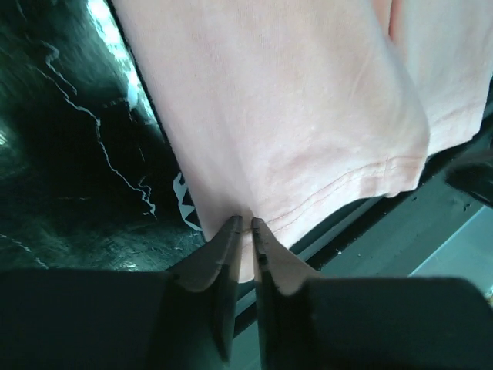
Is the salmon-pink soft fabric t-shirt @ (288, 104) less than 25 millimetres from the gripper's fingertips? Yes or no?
no
